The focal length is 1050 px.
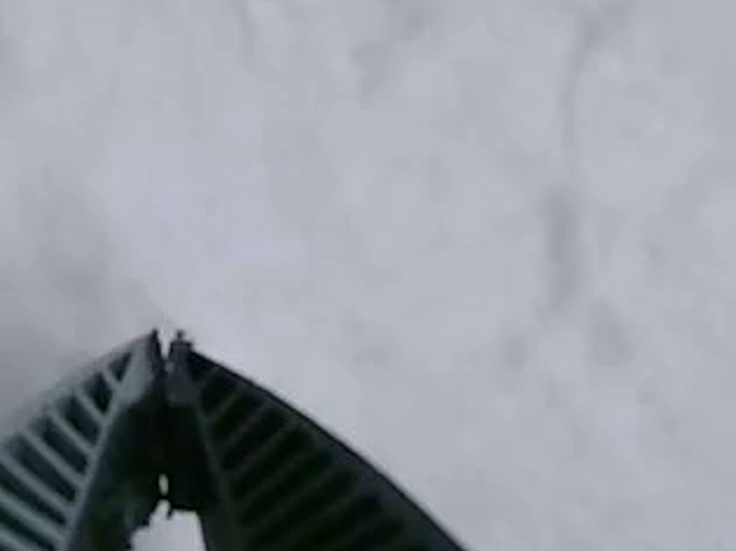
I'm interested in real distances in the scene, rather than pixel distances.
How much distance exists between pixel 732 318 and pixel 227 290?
63 millimetres

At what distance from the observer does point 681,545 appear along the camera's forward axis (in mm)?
137

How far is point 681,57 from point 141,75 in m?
0.07

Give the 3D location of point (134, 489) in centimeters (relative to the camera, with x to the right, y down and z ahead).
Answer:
(-2.4, 2.2, 11.0)

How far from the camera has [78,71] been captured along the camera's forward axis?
0.442 feet

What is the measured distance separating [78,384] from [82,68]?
0.05 m

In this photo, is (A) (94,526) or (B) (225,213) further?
(B) (225,213)

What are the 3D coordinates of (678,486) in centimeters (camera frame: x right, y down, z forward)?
(3.7, 2.5, 13.8)

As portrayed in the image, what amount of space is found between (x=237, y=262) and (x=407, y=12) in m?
0.04

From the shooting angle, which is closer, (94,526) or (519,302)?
(94,526)

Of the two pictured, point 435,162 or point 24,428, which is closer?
point 24,428

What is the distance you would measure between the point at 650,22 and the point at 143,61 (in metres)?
0.07

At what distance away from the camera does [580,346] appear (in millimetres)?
138

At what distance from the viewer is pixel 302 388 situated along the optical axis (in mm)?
134

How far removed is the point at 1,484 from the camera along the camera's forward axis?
0.10 m

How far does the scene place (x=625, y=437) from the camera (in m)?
0.14

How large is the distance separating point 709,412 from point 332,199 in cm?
5.3

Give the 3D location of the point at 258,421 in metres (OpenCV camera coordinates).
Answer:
(-0.012, 0.015, 0.112)

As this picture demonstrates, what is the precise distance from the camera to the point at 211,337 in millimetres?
134

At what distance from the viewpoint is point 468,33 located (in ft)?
0.46

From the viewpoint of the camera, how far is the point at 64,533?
0.10 meters
